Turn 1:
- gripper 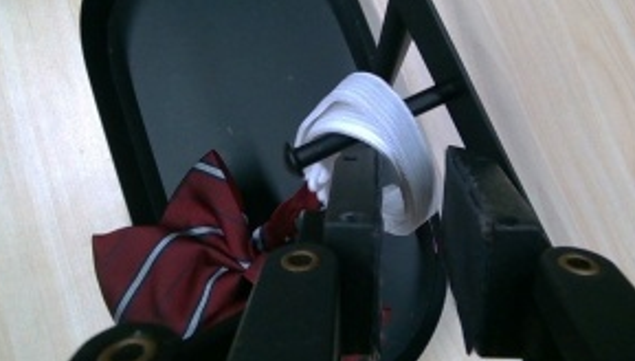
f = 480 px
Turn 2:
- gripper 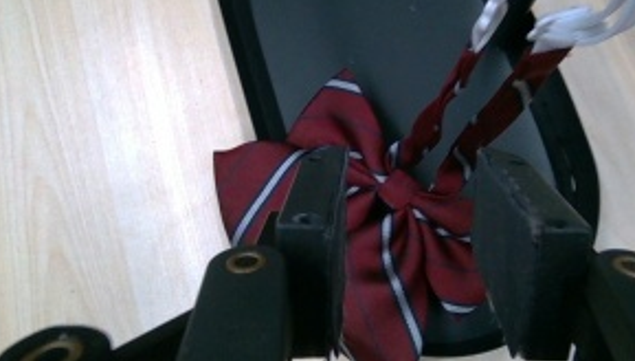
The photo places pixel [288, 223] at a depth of 7.4 centimeters.
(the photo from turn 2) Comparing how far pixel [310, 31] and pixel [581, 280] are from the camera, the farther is pixel [310, 31].
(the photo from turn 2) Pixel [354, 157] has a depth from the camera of 24.1 centimeters.
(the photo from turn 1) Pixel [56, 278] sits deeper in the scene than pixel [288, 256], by 21.7 centimeters.
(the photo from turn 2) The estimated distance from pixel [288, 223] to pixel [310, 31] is 22.5 centimeters.
